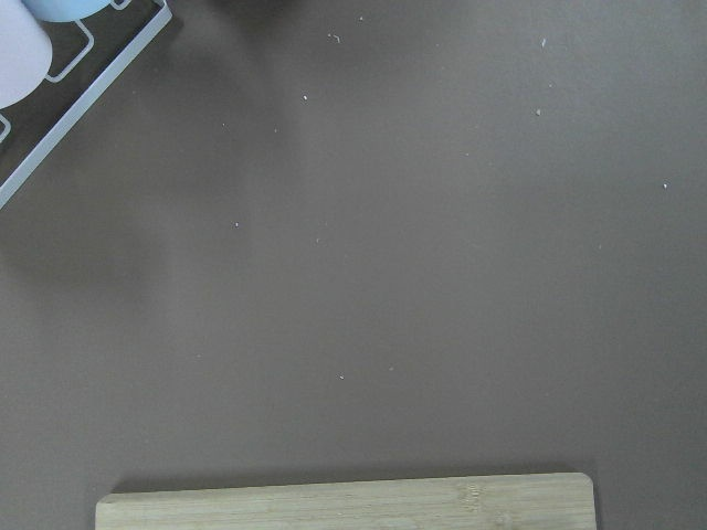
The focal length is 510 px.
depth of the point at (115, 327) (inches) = 14
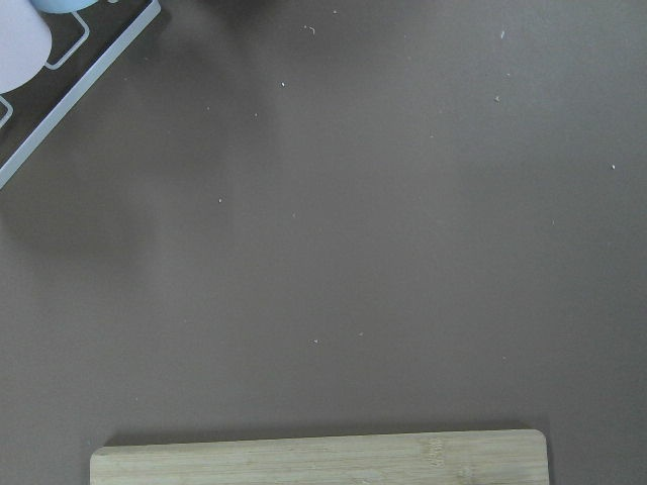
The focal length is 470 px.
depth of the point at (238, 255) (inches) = 15
